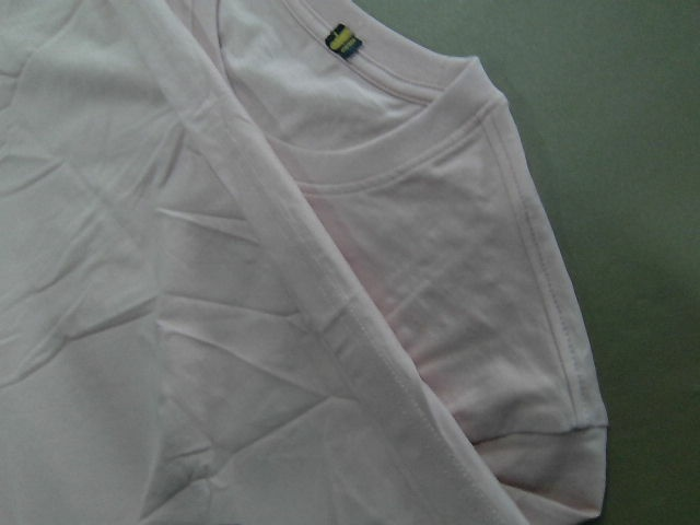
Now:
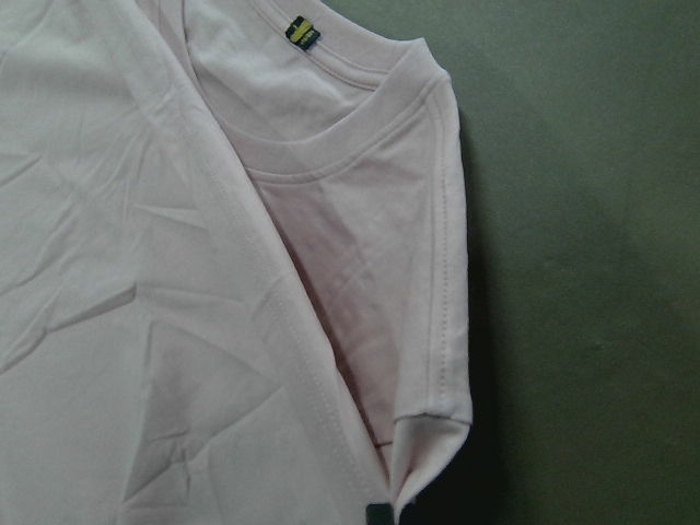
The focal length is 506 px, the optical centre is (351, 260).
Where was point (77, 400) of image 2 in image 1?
[96, 412]
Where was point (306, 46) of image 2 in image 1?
[347, 54]
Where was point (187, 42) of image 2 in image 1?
[221, 47]
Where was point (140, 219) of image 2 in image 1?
[168, 226]
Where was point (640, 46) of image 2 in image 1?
out of view
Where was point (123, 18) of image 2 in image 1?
[154, 21]
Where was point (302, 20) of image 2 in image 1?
[343, 28]
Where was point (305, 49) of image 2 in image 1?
[346, 58]
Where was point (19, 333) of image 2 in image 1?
[36, 340]
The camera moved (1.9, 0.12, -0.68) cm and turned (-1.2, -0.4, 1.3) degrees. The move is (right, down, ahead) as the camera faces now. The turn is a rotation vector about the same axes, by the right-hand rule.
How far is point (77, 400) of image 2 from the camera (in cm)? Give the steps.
In image 1: (96, 412)
Lens distortion: small
Corrected for the turn = (96, 412) rotated by (1.2, 0.4, -1.3) degrees = (105, 406)
Shift in x = 105 - 77 = 28 px
Pixels from centre = 105 - 351 = -246 px
Depth = (focal length * move right - pixels from centre * move ahead) / shift = (506 * 1.9 - (-246) * (-0.68)) / 28 = (961.4 - 167.28) / 28 = 794.12 / 28 = 28.4 cm
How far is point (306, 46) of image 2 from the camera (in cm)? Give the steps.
In image 1: (347, 54)
Lens distortion: small
Corrected for the turn = (347, 54) rotated by (1.2, 0.4, -1.3) degrees = (346, 42)
Shift in x = 346 - 306 = 40 px
Pixels from centre = 346 - 351 = -5 px
Depth = (focal length * move right - pixels from centre * move ahead) / shift = (506 * 1.9 - (-5) * (-0.68)) / 40 = (961.4 - 3.4) / 40 = 958 / 40 = 23.9 cm
